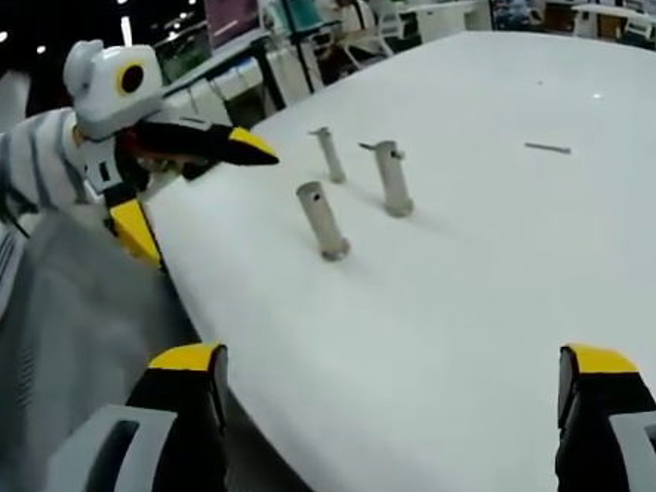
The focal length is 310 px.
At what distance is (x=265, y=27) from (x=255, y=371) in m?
0.75

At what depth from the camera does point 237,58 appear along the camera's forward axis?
25.97 inches

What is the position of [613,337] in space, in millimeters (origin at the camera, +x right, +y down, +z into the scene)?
(162, 61, 121)

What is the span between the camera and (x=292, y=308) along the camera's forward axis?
23.5cm

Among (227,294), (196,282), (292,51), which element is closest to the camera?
(227,294)

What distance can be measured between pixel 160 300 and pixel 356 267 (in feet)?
0.69

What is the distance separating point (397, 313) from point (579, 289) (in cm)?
12.4

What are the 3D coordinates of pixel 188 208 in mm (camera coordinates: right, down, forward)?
(-213, -51, 441)

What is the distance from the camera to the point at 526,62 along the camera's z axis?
1.564 feet

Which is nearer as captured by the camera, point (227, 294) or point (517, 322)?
point (517, 322)

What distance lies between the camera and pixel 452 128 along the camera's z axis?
354 mm

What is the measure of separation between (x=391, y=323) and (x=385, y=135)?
0.925ft

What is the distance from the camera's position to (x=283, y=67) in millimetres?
1888

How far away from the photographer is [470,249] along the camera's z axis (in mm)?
213

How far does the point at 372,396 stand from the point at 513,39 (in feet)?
3.33

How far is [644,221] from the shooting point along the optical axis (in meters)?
0.15

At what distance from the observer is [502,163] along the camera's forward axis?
0.27 metres

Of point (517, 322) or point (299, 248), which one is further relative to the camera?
point (299, 248)

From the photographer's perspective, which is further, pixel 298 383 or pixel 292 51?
pixel 292 51

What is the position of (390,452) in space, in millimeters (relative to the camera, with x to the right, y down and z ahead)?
(27, 110, 138)

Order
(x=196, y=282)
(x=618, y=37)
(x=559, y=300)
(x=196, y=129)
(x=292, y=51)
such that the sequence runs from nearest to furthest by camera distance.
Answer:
(x=559, y=300) → (x=196, y=129) → (x=196, y=282) → (x=292, y=51) → (x=618, y=37)

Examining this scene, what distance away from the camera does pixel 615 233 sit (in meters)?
0.16

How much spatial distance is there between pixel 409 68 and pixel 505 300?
64.1cm
